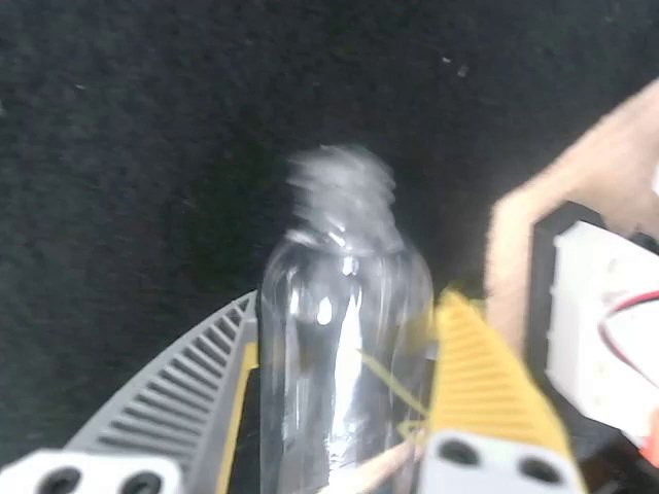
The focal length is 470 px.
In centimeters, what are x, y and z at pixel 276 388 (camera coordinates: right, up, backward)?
(-1.0, -3.8, -11.9)

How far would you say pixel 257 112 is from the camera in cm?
12.4

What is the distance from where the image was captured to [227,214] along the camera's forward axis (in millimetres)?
130

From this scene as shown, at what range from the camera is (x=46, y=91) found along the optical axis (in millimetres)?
116

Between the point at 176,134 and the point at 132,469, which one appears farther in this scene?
the point at 176,134

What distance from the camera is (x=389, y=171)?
0.432 ft

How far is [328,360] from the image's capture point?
0.11m

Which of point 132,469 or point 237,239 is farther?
point 237,239

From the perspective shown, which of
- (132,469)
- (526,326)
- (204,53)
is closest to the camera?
(132,469)

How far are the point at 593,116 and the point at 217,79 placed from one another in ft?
0.35

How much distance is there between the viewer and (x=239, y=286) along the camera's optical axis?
0.445 ft

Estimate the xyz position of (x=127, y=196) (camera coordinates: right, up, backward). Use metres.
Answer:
(-0.050, 0.012, -0.125)

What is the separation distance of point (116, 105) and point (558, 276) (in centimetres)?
13.0

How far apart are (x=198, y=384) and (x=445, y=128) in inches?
3.63

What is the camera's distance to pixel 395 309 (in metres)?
0.12

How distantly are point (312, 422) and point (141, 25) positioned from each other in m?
0.11

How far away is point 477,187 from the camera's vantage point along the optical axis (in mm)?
137
